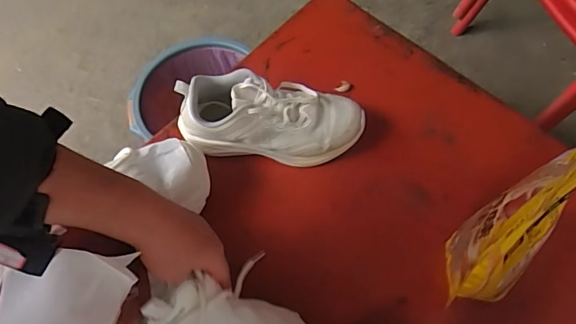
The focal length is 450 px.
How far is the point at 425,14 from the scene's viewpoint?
51.27 inches

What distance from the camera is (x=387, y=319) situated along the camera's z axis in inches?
20.12

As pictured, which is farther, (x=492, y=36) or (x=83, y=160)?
(x=492, y=36)

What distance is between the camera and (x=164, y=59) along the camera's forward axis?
0.915 m

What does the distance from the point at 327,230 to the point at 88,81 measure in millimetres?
967

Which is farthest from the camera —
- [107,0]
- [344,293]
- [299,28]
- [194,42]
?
[107,0]

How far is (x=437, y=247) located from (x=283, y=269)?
190 mm

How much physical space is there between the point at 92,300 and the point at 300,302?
268 millimetres

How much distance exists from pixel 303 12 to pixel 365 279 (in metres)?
0.424

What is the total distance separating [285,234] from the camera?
0.572 m

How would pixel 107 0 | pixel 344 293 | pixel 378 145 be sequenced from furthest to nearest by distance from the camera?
pixel 107 0 → pixel 378 145 → pixel 344 293

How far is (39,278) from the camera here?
361 millimetres

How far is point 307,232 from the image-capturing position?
0.573 metres

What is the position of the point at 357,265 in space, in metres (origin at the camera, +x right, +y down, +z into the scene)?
(0.086, 0.128, 0.549)

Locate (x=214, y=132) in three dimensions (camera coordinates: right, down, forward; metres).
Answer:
(-0.095, -0.038, 0.574)

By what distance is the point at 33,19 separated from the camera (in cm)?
131.4

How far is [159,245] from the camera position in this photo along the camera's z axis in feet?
1.247

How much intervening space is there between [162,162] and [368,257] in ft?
0.913

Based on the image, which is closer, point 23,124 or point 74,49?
point 23,124

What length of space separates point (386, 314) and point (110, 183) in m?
0.340

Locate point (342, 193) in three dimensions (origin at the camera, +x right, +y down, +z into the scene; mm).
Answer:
(73, 43, 592)

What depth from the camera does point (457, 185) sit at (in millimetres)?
568
